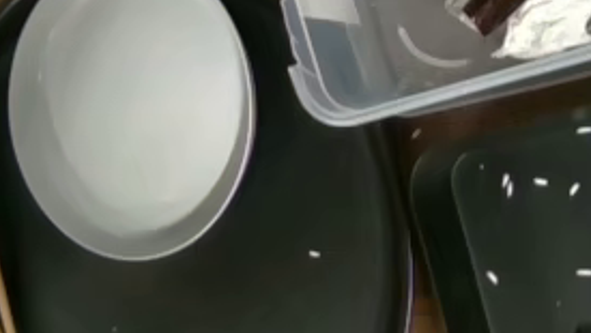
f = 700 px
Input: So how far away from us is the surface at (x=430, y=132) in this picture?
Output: Approximately 0.360 meters
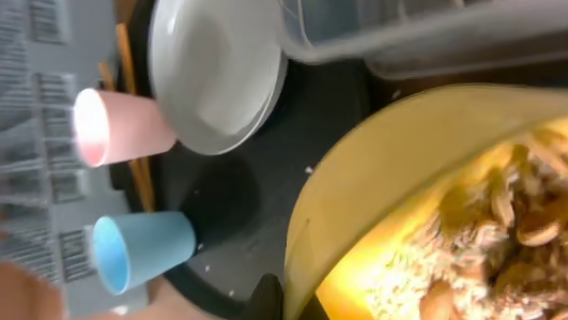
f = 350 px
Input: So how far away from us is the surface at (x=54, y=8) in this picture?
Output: Approximately 0.416 meters
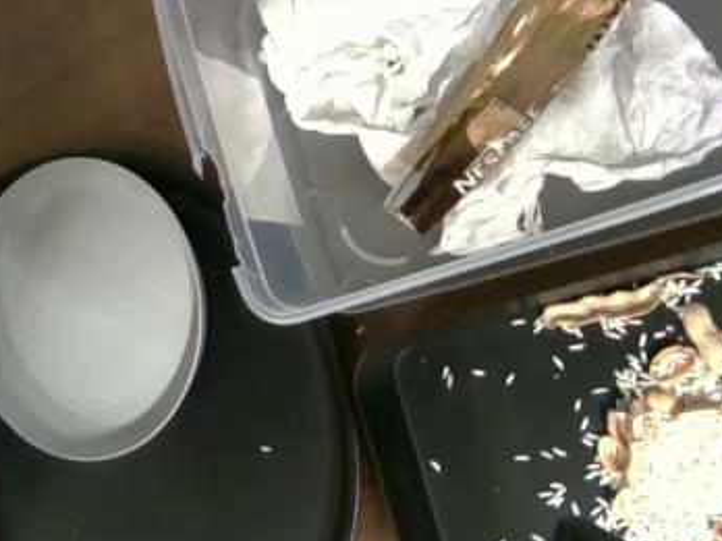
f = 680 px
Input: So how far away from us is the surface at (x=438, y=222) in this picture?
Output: Approximately 0.343 meters
